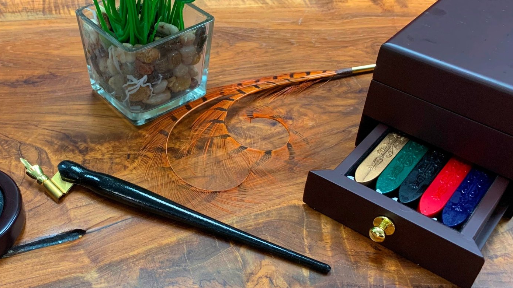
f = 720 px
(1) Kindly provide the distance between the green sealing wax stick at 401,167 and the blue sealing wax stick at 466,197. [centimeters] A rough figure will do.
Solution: 4 cm
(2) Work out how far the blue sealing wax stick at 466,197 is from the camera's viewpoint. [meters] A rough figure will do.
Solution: 0.39 m
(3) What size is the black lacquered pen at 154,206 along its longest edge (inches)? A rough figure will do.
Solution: 7 in
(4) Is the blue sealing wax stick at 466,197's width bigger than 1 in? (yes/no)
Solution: No
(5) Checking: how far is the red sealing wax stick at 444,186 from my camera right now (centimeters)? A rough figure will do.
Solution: 39 cm
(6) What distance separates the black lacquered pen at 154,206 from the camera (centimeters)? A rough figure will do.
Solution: 40 cm
